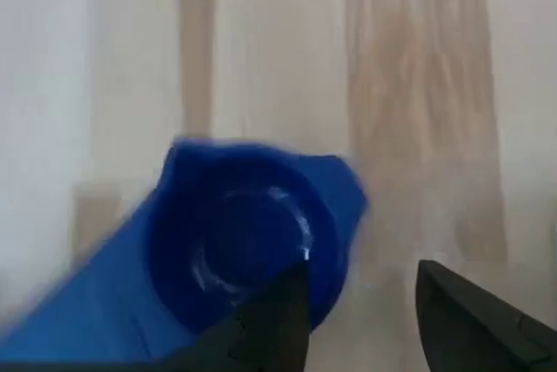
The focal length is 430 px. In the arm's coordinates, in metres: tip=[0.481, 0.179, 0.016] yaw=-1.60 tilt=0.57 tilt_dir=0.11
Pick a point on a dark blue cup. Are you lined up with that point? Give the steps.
Dark blue cup: pixel (244, 252)
Spot straight below the gripper: (364, 280)
Offset right in the picture ~ -0.032 m
Offset up in the picture ~ 0.007 m
Picture right, in the arm's axes = (cos(yaw), sin(yaw)) = (cos(-1.60), sin(-1.60)) = (-0.029, -1.000)
Picture up, in the arm's axes = (-sin(yaw), cos(yaw)) = (1.000, -0.029)
Move = offset right * picture right + offset up * picture up = -0.032 * (-0.029, -1.000) + 0.007 * (1.000, -0.029) = (0.008, 0.032) m
Goal = tip + move = (0.481, 0.179) + (0.008, 0.032) = (0.489, 0.211) m
Distance to move = sqrt(0.008**2 + 0.032**2) = 0.033 m
Lined up (within 0.02 m)? 0.033 >= 0.02, so no
